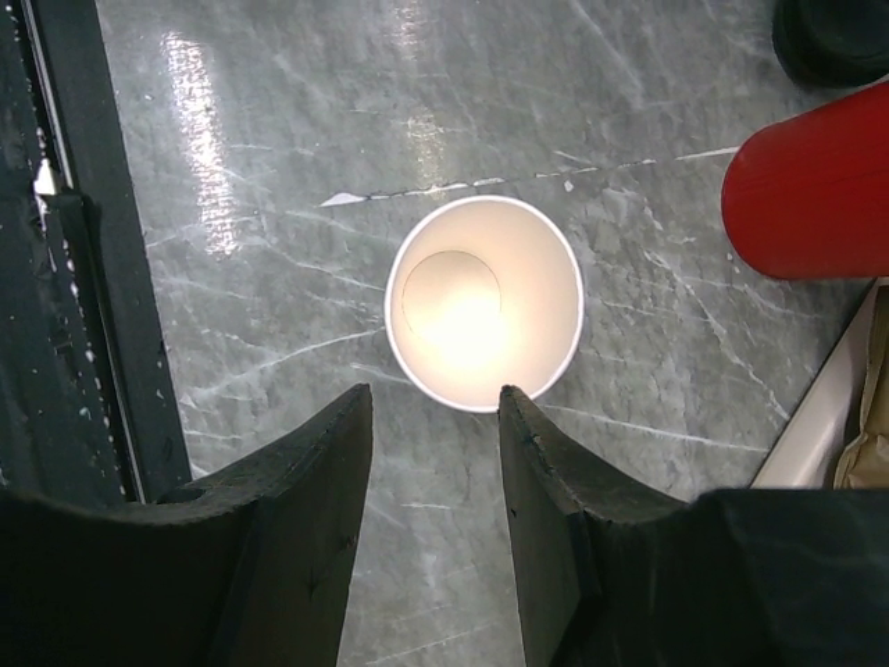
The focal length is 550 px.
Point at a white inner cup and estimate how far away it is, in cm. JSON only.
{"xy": [486, 288], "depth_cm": 33.4}
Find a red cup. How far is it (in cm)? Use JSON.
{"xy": [807, 181], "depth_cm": 29.5}
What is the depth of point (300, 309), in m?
0.325
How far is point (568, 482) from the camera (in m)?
0.082
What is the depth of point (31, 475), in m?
0.307
